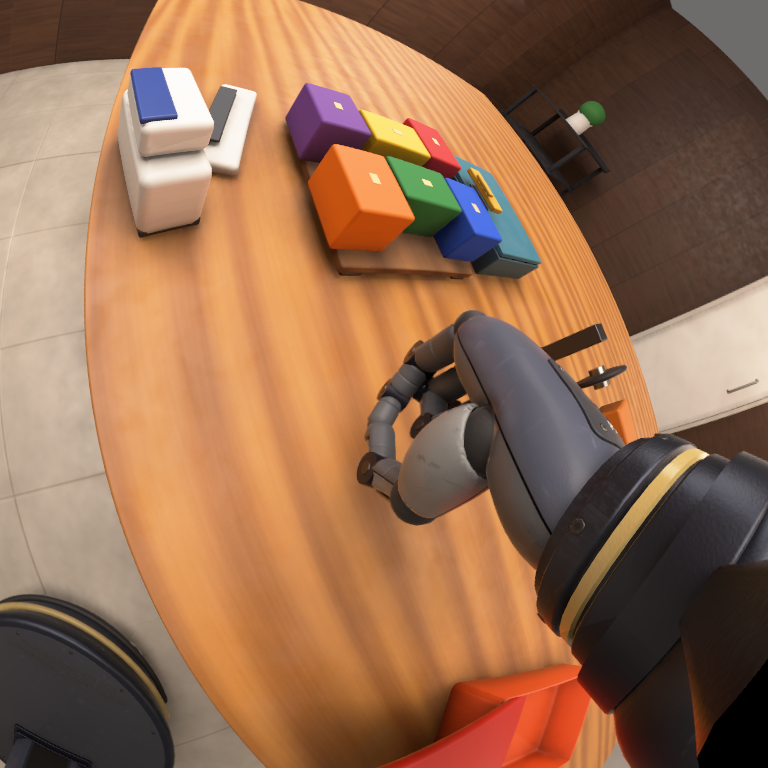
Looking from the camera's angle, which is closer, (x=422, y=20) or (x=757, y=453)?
(x=422, y=20)

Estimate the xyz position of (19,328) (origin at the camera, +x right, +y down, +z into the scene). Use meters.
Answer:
(-1.016, -0.155, 0.560)

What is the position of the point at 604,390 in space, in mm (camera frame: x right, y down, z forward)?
(436, 13, 585)

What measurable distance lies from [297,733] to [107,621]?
82.4 centimetres

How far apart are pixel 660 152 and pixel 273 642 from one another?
10.420 ft

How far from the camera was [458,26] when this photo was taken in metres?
1.389

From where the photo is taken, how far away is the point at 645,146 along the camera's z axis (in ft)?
5.335

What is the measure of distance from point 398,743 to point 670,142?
324.5cm

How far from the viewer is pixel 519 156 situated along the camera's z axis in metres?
0.854

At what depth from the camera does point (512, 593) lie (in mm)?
280

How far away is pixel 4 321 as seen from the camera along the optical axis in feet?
1.731

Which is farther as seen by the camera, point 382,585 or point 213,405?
point 382,585

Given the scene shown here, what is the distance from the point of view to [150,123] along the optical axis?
0.398ft

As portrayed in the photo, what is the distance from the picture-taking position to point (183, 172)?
155 mm

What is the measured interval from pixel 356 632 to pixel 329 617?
0.024 meters

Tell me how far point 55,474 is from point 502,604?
0.978 m

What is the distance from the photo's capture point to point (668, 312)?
1.886 m

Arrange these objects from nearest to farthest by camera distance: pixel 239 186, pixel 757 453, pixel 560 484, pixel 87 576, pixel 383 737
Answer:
pixel 560 484, pixel 383 737, pixel 239 186, pixel 87 576, pixel 757 453

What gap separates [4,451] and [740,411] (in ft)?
11.464

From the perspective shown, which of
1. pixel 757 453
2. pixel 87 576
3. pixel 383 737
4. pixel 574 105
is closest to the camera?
pixel 383 737

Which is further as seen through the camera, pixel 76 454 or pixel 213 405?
pixel 76 454

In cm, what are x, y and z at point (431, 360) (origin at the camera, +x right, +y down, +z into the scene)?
(2.3, -1.1, 16.4)

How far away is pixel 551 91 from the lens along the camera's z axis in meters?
2.002
